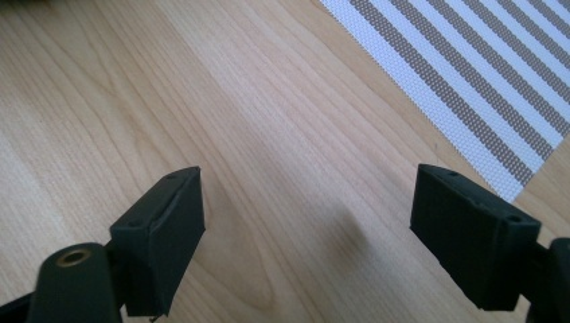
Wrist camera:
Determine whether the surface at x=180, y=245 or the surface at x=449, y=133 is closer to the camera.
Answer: the surface at x=180, y=245
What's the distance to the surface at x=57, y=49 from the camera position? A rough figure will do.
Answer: approximately 12 centimetres
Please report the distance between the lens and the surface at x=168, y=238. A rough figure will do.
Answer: approximately 7 centimetres
